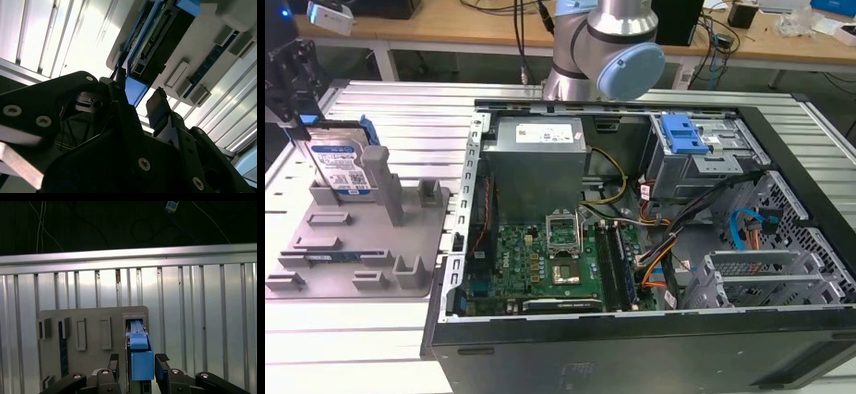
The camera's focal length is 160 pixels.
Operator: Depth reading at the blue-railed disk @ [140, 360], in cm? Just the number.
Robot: 14.6
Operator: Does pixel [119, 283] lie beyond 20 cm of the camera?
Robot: yes
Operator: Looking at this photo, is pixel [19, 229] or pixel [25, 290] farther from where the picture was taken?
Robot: pixel [19, 229]
